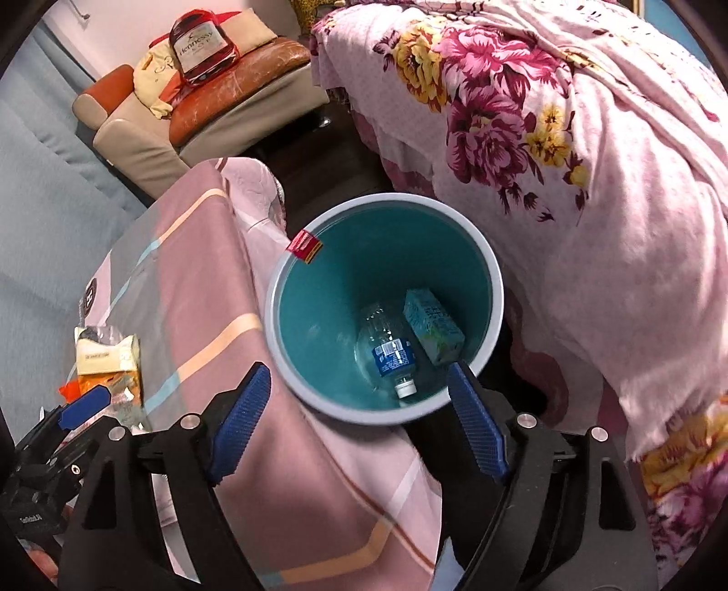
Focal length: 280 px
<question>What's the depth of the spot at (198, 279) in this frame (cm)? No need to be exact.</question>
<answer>around 26 cm</answer>
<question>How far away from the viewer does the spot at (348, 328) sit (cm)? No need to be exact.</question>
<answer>around 44 cm</answer>
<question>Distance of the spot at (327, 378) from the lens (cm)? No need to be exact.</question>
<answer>around 30 cm</answer>
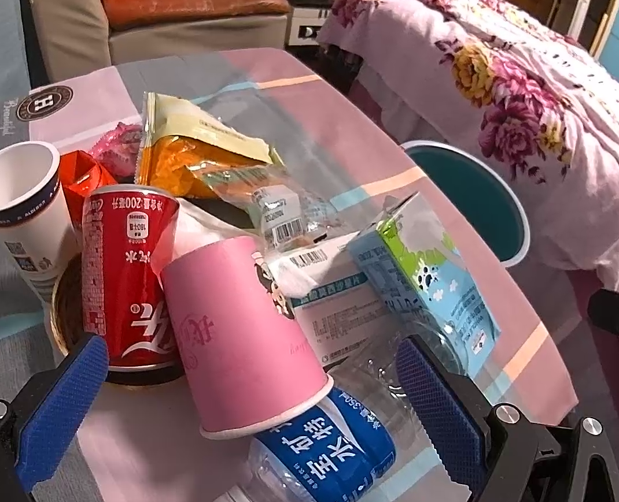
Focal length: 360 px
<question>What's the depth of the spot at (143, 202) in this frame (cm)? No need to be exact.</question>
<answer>around 16 cm</answer>
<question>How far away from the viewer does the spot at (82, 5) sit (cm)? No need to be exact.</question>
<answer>around 71 cm</answer>
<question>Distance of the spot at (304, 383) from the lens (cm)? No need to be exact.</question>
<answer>around 15 cm</answer>
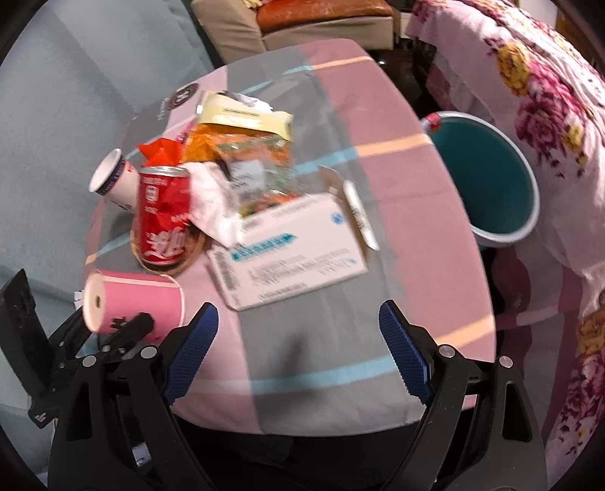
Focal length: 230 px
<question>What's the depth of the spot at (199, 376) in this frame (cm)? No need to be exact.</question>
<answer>around 20 cm</answer>
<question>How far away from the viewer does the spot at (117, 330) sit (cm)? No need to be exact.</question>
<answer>around 13 cm</answer>
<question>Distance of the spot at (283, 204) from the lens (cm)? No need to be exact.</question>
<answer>around 20 cm</answer>
